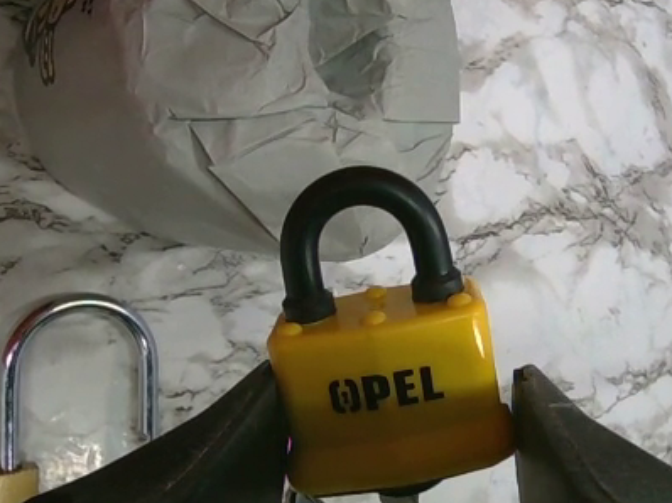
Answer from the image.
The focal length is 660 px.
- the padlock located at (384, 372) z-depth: 12.6 cm
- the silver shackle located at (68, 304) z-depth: 23.4 cm
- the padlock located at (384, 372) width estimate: 4.1 cm
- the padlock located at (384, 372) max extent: 6.3 cm
